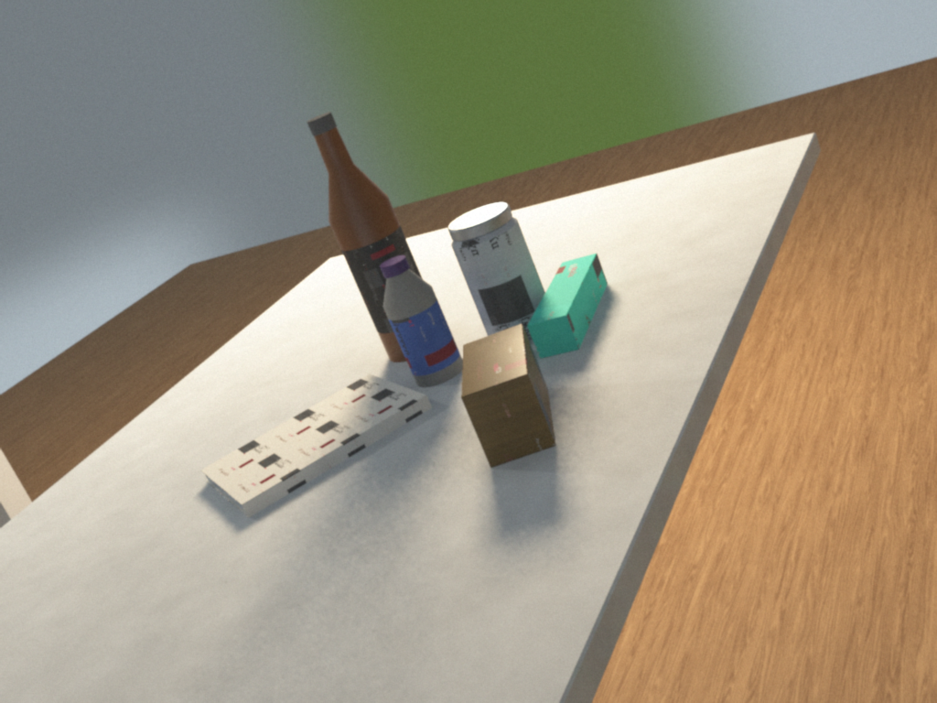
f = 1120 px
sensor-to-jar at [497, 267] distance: 1.223 m
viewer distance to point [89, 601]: 1.066 m
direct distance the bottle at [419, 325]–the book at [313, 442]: 0.169 m
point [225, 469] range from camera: 1.205 m
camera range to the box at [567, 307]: 1.186 m
